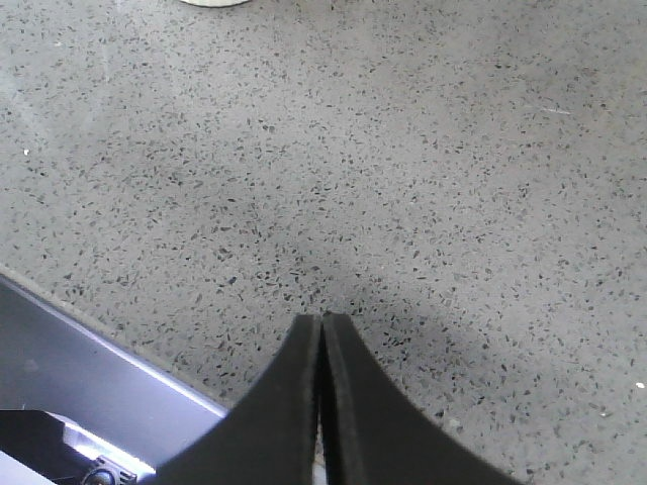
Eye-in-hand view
Measure the surface at (101, 224) to the surface at (78, 69), straight line. (Unit: m) Number only.
Answer:
0.088
What distance is the surface at (101, 224) from the camera at (m)? Number only.
Answer:
0.214
Okay, the surface at (95, 333) versus the surface at (447, 65): which one's closer to the camera?
Answer:
surface at (95, 333)
I'd like the distance from the camera to the surface at (302, 222). (Unit: m) Number only.
Answer:
0.222
